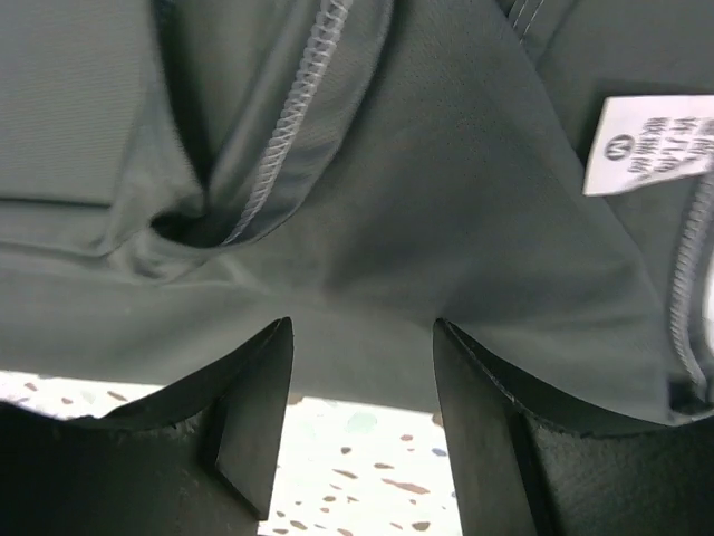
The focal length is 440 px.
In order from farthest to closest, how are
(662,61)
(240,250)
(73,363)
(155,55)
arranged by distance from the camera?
(73,363) > (240,250) > (155,55) > (662,61)

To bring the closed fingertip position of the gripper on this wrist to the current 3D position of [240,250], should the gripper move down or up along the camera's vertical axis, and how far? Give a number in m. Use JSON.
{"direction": "up", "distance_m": 0.027}

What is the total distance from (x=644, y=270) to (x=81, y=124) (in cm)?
18.8

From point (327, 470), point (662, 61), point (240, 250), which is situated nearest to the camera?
point (662, 61)

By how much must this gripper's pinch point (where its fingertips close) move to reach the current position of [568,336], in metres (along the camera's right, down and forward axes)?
(0.072, 0.004, 0.003)

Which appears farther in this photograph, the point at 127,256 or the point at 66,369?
the point at 66,369

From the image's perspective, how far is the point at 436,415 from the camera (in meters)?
0.21

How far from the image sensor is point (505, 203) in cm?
13.0

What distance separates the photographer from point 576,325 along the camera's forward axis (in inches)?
5.84

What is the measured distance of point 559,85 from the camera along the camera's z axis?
109mm

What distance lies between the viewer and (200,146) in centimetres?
13.8

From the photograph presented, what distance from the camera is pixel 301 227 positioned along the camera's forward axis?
5.93 inches

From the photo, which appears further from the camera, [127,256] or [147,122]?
[127,256]

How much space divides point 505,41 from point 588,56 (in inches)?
0.79

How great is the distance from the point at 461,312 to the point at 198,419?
0.11 m

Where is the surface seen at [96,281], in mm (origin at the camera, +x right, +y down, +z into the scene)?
(-121, 3, 196)

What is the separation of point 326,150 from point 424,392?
0.390ft

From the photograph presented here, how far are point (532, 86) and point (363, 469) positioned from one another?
23.6 centimetres

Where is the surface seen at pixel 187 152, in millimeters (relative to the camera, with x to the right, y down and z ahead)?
(-56, -39, 138)

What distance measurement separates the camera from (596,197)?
0.404ft

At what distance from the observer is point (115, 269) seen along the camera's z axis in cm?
17.6

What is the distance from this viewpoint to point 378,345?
0.597 ft

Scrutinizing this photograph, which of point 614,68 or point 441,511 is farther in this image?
point 441,511

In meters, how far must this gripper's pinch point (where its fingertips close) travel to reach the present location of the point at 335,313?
0.03

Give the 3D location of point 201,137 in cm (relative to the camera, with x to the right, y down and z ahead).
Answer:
(-5.2, -4.3, 13.7)

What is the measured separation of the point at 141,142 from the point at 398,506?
0.27 m

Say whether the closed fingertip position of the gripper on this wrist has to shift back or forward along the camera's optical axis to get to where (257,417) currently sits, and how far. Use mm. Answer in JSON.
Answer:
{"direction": "back", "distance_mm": 50}
